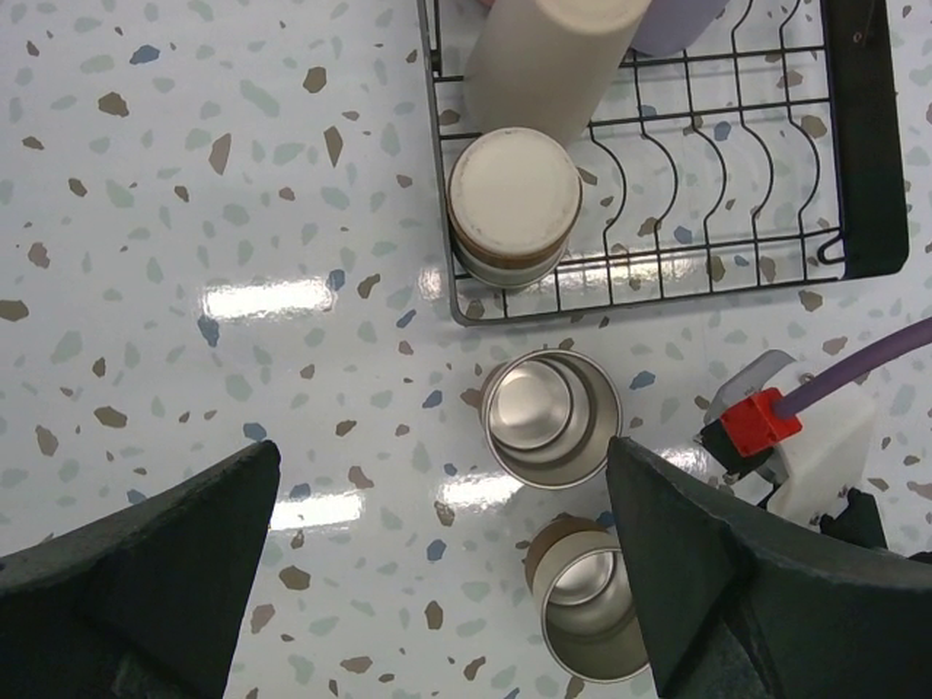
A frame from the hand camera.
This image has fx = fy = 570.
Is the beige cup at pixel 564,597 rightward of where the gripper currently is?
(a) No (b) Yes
b
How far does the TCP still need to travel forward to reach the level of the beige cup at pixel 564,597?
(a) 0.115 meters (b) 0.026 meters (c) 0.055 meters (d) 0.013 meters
c
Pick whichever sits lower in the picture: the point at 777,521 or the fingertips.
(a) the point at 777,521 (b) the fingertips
a
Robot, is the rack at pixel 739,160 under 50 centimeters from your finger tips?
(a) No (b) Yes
b
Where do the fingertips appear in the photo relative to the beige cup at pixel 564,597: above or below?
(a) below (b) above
b
